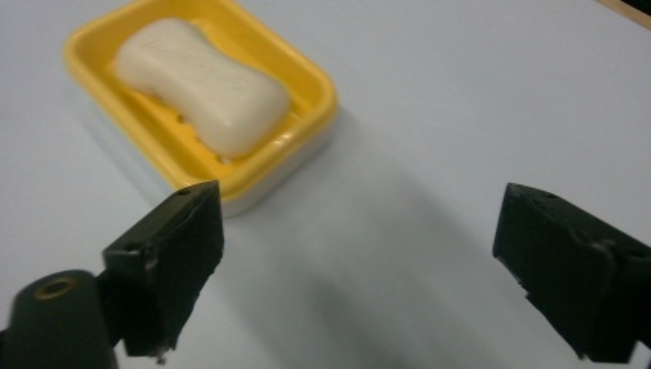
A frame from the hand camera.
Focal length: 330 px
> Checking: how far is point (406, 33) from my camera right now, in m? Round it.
0.24 metres, roughly.
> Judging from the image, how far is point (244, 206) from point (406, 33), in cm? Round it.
I get 18 centimetres.
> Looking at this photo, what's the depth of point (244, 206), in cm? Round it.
Roughly 16 centimetres from the viewpoint.
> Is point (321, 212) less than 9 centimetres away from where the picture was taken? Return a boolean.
False
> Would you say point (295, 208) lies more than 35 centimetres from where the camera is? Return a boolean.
False
